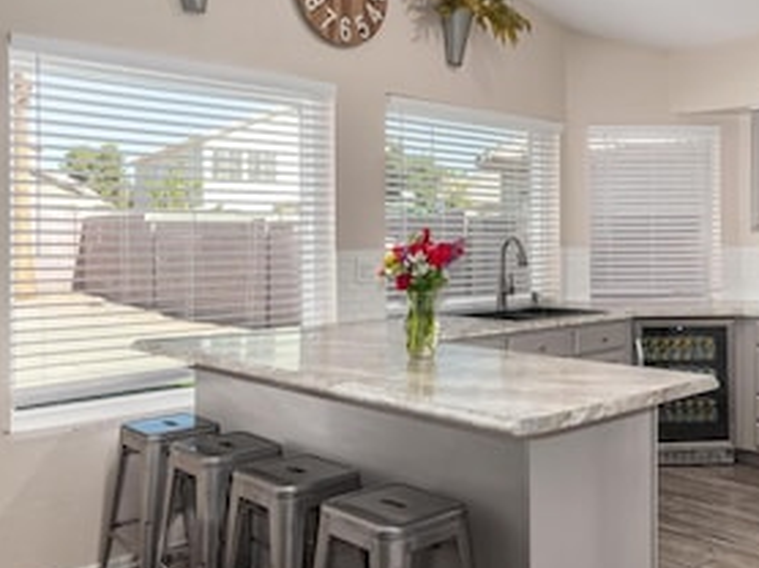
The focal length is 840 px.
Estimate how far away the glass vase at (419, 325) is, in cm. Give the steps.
Opposite edges: (422, 291), (421, 360)
Physical size ~ 23.0 cm
Size in the image = sqrt((422 - 421)**2 + (360 - 291)**2) = 69 px
Distance = focal length * physical size / size in the image = 840 * 23.0 / 69 = 280.0 cm
